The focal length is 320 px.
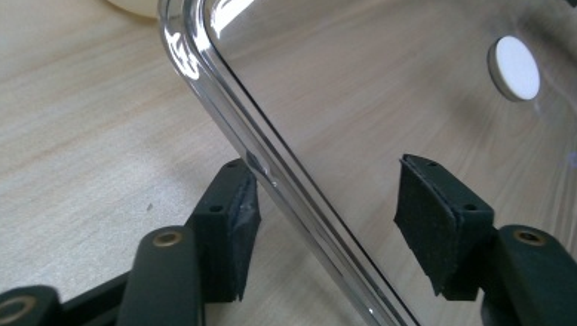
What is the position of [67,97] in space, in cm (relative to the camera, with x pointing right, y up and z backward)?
(-7.2, 2.2, -10.6)

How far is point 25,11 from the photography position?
0.372 feet

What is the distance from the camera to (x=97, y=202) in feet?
0.32

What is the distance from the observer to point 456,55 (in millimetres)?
221

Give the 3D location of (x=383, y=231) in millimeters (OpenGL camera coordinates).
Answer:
(39, -28, -132)

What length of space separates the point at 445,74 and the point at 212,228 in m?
0.19

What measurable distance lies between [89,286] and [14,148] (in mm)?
46

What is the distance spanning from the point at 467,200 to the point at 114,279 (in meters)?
0.08

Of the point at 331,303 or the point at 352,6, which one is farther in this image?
the point at 352,6

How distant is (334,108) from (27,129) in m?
0.11

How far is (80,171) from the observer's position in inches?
3.89

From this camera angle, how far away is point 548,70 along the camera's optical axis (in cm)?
27.3

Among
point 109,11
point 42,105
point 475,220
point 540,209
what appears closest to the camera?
point 475,220

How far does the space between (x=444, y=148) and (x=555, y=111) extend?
0.15 m

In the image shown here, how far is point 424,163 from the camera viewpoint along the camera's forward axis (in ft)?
0.30

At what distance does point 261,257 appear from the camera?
108mm

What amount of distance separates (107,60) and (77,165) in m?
0.04

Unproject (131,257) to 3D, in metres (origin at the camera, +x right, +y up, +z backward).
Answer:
(-0.045, -0.027, -0.094)

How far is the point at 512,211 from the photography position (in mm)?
170

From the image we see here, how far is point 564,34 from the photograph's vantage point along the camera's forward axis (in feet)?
1.09

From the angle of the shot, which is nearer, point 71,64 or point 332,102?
point 71,64

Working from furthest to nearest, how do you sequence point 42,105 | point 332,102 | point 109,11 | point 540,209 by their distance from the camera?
point 540,209 > point 332,102 > point 109,11 > point 42,105

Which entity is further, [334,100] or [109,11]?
[334,100]
